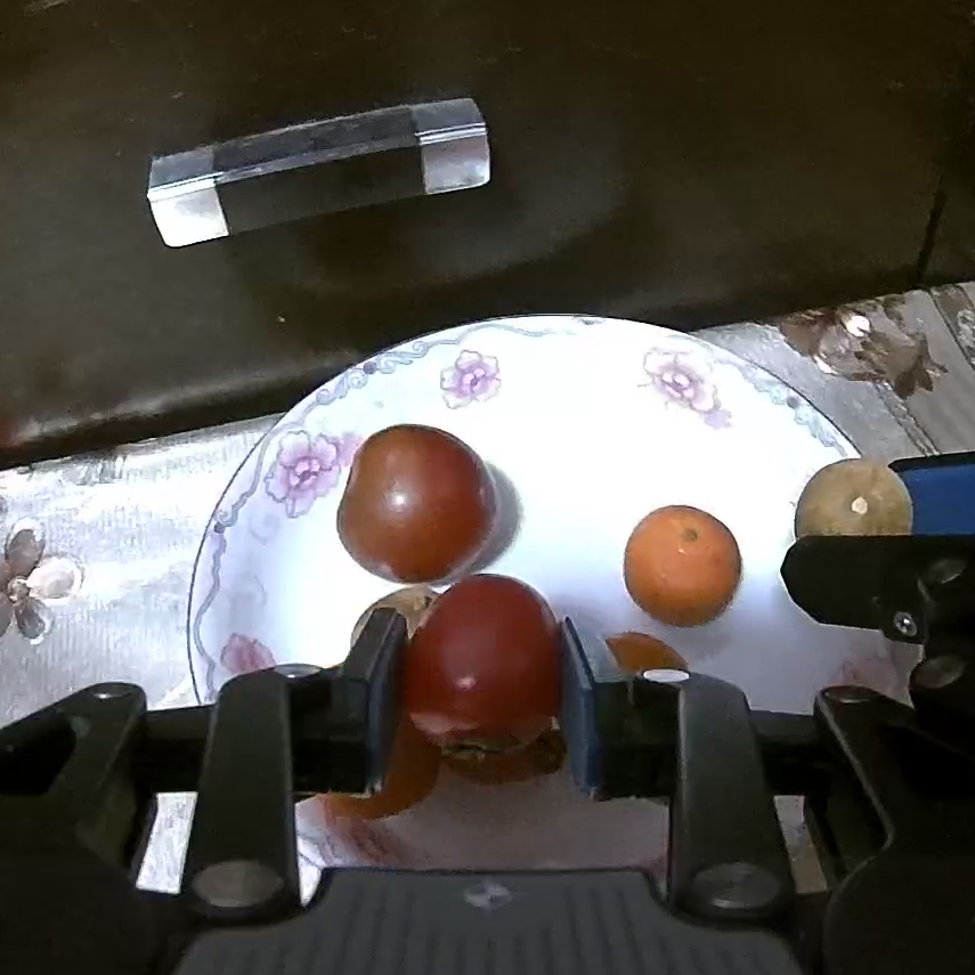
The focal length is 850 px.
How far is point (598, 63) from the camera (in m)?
0.220
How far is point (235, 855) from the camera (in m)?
0.064
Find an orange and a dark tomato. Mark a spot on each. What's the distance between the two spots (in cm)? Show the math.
Orange: at (683, 561), depth ≈ 20.5 cm
Dark tomato: at (417, 510), depth ≈ 20.9 cm
Offset across the image ≈ 6.7 cm
Depth offset = 20.9 - 20.5 = 0.4 cm
Straight-line distance = sqrt(offset across the image^2 + depth offset^2) = sqrt(6.7^2 + 0.4^2) = 6.7 cm
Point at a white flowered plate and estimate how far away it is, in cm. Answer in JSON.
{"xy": [607, 422], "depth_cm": 25.7}
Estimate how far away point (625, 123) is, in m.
0.236
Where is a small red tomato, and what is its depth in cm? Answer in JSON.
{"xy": [480, 669], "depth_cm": 13.7}
